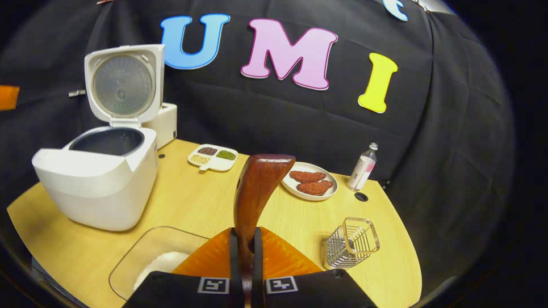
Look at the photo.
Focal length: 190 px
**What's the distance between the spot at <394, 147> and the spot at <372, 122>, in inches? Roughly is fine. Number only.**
9

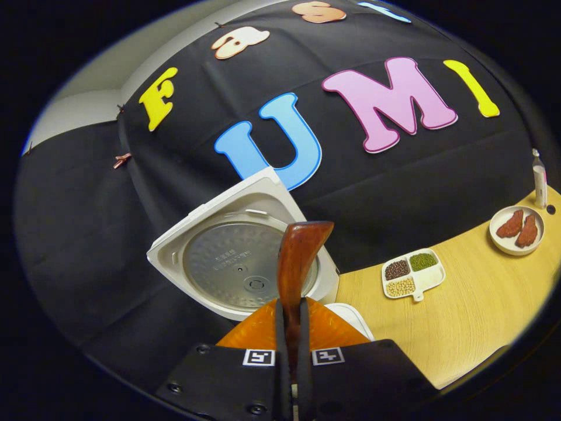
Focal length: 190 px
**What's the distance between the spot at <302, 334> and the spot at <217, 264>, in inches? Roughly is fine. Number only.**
7

